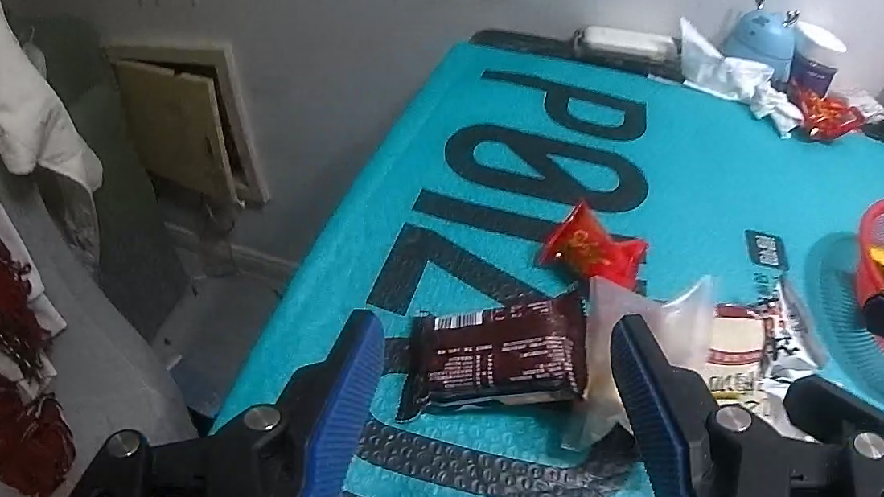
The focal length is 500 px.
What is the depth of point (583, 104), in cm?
48.8
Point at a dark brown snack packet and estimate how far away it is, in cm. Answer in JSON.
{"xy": [519, 353], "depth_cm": 23.8}
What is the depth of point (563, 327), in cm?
24.4
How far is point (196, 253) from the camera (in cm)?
117.3
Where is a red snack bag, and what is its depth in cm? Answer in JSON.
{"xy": [577, 244], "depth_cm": 31.2}
